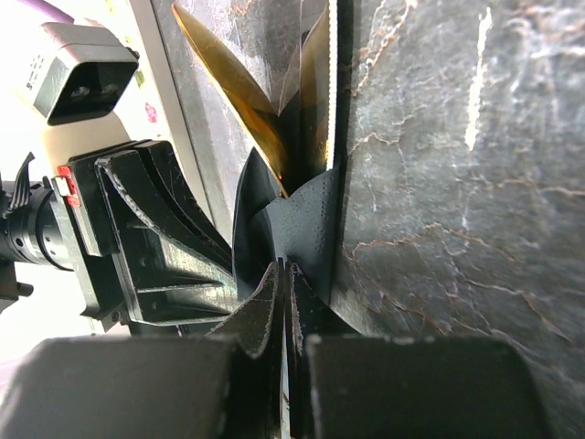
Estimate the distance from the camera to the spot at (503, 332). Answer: 6.7 centimetres.
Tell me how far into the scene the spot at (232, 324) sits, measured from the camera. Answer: 8.5 centimetres.
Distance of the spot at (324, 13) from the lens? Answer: 8.0 centimetres.
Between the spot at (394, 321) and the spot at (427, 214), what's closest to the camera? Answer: The spot at (427, 214).
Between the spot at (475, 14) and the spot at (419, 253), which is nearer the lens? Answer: The spot at (475, 14).
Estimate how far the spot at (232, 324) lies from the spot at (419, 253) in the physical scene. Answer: 4.6 centimetres.
